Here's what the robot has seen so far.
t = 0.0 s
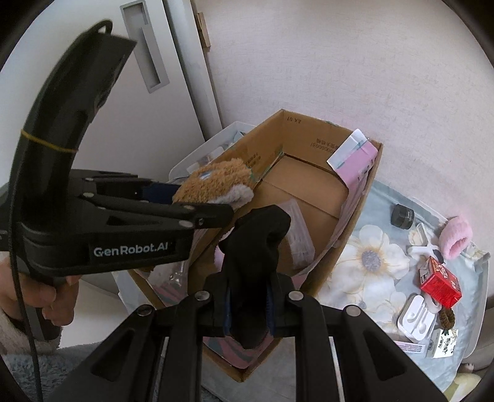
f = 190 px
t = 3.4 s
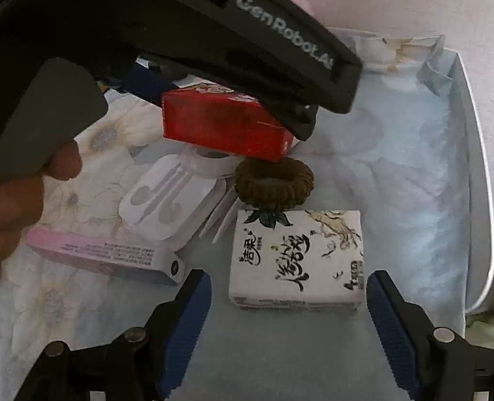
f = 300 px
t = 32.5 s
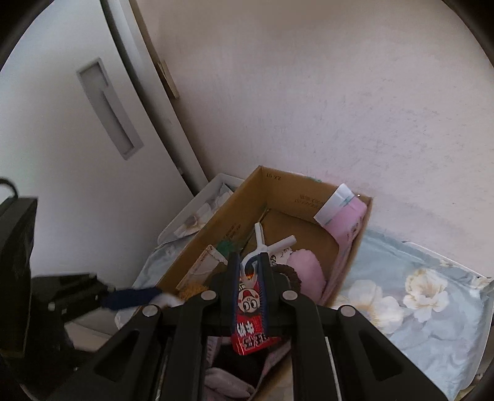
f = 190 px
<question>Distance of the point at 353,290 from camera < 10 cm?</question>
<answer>nope</answer>
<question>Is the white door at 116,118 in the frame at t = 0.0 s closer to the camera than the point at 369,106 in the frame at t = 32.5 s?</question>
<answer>nope</answer>
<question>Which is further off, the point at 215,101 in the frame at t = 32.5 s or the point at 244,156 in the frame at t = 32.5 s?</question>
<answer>point at 244,156 in the frame at t = 32.5 s</answer>
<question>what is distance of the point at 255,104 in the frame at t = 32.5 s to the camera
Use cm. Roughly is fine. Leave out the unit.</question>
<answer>22</answer>
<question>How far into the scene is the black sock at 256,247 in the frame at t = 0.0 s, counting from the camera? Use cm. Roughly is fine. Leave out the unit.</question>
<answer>10</answer>
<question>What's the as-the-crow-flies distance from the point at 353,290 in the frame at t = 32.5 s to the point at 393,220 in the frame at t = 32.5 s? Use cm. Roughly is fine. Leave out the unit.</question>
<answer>11</answer>
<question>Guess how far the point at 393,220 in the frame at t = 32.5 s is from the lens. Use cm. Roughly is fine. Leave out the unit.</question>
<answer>20</answer>
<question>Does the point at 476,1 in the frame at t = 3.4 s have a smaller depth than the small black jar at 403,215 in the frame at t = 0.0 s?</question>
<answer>yep</answer>
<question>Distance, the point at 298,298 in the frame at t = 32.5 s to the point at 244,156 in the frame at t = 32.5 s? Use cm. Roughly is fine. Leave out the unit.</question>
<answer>28</answer>
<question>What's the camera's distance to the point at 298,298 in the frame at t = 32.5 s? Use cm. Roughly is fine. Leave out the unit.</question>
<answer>7</answer>
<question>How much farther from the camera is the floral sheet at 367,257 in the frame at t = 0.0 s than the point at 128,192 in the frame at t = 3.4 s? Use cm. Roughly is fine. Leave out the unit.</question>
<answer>3</answer>
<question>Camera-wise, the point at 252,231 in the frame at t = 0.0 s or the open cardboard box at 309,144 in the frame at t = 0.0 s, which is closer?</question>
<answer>point at 252,231 in the frame at t = 0.0 s</answer>
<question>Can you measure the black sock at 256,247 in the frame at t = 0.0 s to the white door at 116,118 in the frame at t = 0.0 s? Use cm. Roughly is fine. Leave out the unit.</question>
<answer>31</answer>
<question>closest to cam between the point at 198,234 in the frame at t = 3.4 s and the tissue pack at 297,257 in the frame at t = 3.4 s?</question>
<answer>tissue pack at 297,257 in the frame at t = 3.4 s</answer>
